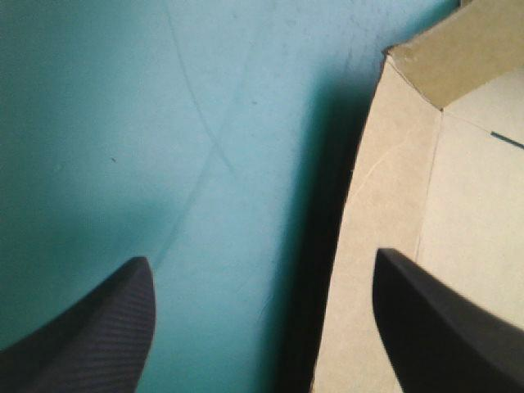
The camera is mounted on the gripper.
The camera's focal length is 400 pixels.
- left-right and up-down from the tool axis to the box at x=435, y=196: 5.3 inches right; 2.0 inches down
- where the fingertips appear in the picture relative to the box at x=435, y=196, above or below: below
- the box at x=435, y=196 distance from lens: 12.2 inches
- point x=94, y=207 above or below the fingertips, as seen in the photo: above
